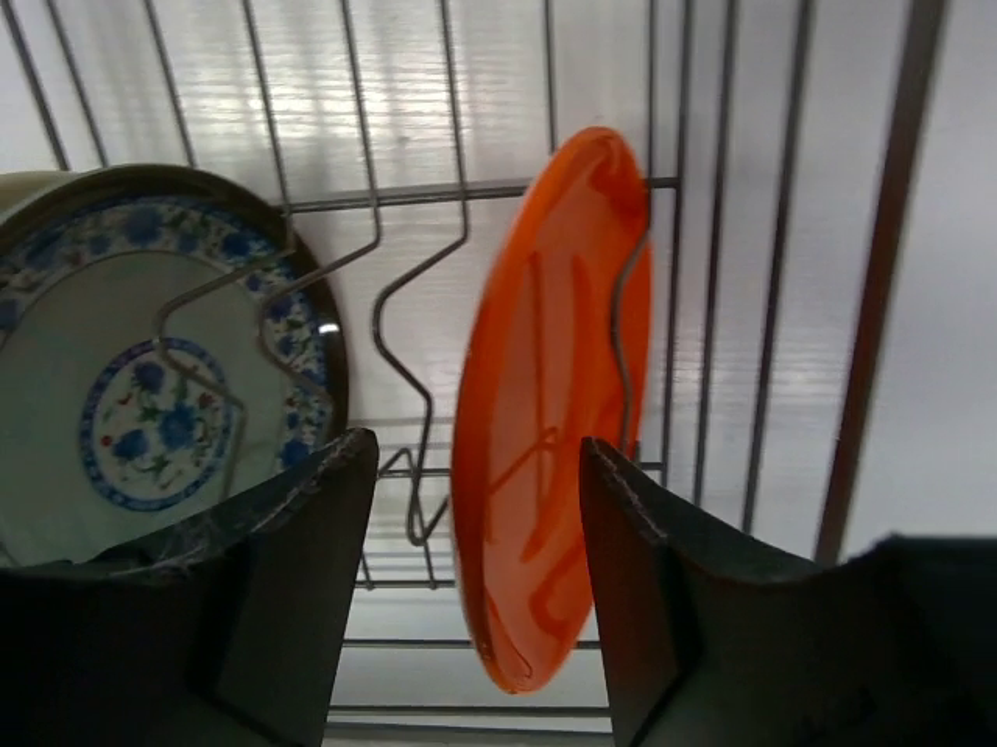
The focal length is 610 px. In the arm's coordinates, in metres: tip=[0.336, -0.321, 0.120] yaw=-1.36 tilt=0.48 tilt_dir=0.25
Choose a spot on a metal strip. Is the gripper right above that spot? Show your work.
Metal strip: pixel (891, 195)
Going straight down, the gripper lands at: (473, 447)
Offset right in the picture ≈ 0.142 m
Offset up in the picture ≈ 0.049 m
Picture right, in the arm's axes = (cos(yaw), sin(yaw)) = (cos(-1.36), sin(-1.36)) = (0.209, -0.978)
Picture up, in the arm's axes = (-sin(yaw), cos(yaw)) = (0.978, 0.209)
Move = offset right × picture right + offset up × picture up = 0.142 × (0.209, -0.978) + 0.049 × (0.978, 0.209) = (0.078, -0.129) m
New position = tip + move = (0.336, -0.321) + (0.078, -0.129) = (0.414, -0.450) m
Distance to move = √(0.078² + (-0.129)²) = 0.151 m
Lined up (within 0.02 m)? 0.151 ≥ 0.02, so no
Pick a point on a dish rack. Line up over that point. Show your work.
Dish rack: pixel (407, 462)
Going straight down, the gripper lands at: (473, 447)
Offset right in the picture ≈ -0.038 m
Offset up in the picture ≈ -0.070 m
Picture right, in the arm's axes = (cos(yaw), sin(yaw)) = (cos(-1.36), sin(-1.36)) = (0.209, -0.978)
Picture up, in the arm's axes = (-sin(yaw), cos(yaw)) = (0.978, 0.209)
Move = offset right × picture right + offset up × picture up = -0.038 × (0.209, -0.978) + (-0.070) × (0.978, 0.209) = (-0.076, 0.023) m
New position = tip + move = (0.336, -0.321) + (-0.076, 0.023) = (0.260, -0.298) m
Distance to move = √((-0.076)² + 0.023²) = 0.079 m
Already lined up (within 0.02 m)? 0.079 ≥ 0.02, so no
